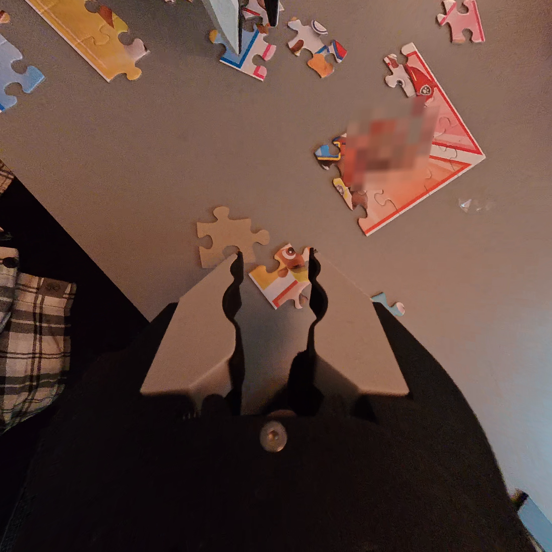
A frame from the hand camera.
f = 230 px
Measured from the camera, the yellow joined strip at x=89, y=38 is 6.5 in away.
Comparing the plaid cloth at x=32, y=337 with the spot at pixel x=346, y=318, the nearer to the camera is the spot at pixel x=346, y=318.
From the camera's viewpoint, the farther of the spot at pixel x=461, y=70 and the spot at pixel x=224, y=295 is the spot at pixel x=461, y=70.
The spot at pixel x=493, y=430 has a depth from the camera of 7.1 in.
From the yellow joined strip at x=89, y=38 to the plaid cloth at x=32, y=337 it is 11.1 in.
